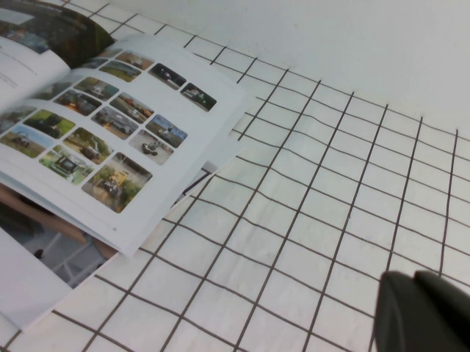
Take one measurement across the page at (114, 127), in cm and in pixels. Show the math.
Physical size ≈ 18.2 cm
Edges: (56, 82), (187, 184)
Size in pixels = √((187 − 56)² + (184 − 82)²) = 166 px
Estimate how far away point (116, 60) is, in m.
0.523
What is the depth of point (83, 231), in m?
0.388
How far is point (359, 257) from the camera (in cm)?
42.9
